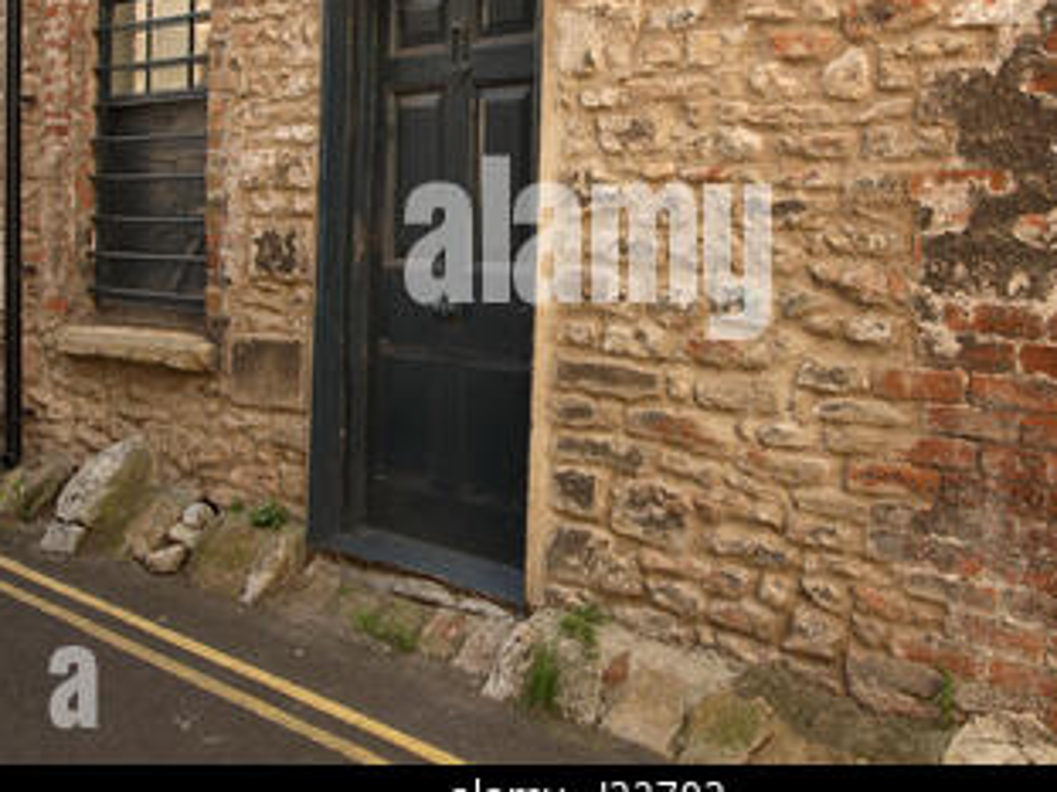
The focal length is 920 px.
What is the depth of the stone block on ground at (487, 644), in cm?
346.7
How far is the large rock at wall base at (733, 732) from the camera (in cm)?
284.2
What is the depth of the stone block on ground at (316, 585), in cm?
402.9
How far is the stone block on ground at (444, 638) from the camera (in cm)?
359.3
